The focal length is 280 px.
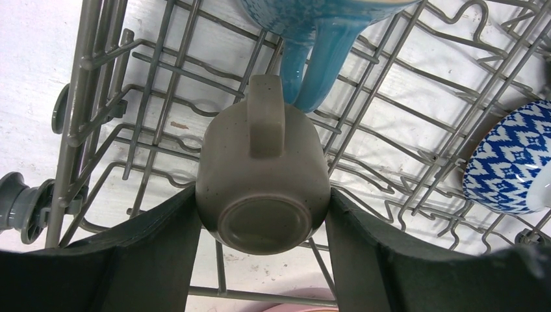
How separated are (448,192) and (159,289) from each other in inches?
11.89

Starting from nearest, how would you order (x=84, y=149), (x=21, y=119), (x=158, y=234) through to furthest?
(x=158, y=234)
(x=84, y=149)
(x=21, y=119)

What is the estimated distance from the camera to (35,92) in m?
0.172

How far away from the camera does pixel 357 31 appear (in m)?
0.096

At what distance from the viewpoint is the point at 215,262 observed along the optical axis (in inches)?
10.70

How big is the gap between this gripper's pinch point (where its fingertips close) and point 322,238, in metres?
0.164

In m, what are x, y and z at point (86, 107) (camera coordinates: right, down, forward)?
(-0.072, -0.020, 0.108)

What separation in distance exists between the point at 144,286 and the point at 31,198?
7.9cm

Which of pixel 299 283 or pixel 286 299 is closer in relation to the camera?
pixel 286 299

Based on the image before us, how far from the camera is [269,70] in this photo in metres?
0.194

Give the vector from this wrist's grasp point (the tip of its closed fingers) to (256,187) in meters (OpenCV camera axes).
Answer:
(-0.002, -0.006, -0.042)

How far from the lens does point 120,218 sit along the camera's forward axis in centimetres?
22.6

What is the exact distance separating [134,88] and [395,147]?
21.7 cm

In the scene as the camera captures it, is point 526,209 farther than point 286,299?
Yes

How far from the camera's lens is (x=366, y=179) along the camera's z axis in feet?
0.855

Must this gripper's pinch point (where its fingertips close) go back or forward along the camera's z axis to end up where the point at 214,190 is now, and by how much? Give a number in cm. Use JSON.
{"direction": "back", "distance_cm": 3.7}

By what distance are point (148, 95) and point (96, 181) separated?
79mm

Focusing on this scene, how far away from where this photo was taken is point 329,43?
100 mm

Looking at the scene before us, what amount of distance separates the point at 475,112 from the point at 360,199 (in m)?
0.132

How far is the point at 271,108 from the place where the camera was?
102 millimetres

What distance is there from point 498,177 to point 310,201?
22.6 cm

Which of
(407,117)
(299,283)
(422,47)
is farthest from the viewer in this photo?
(299,283)

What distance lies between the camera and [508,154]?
239mm

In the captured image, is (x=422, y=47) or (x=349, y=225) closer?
(x=349, y=225)

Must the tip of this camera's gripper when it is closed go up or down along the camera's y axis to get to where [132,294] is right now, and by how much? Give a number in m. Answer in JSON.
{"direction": "down", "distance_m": 0.019}

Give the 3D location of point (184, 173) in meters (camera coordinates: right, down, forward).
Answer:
(-0.070, 0.011, 0.219)

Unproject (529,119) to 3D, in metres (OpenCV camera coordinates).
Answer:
(0.220, -0.034, 0.238)
